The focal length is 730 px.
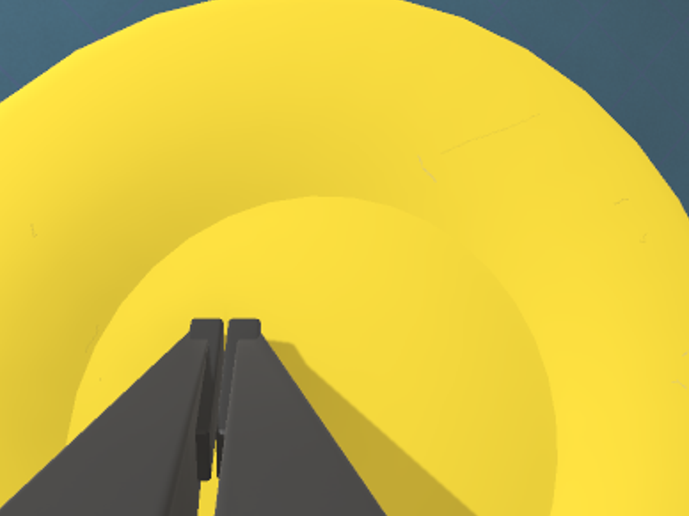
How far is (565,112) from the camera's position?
6.64 inches

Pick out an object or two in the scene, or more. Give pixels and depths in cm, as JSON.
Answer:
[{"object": "plate", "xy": [364, 259], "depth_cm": 16.5}]

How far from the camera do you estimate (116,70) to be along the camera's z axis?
13.4 centimetres

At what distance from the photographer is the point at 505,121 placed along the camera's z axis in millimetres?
167

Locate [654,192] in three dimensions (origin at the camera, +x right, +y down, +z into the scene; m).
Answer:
(0.070, -0.015, 0.175)

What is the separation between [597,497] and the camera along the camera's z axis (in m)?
0.180

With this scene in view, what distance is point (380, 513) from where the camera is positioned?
0.297 ft

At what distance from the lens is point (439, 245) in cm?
17.1

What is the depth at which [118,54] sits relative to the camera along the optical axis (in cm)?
13.3

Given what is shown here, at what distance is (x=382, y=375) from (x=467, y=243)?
1.42 inches

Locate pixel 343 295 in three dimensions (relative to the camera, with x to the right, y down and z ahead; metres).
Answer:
(0.000, 0.008, 0.163)

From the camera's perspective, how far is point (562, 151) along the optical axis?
6.72 inches
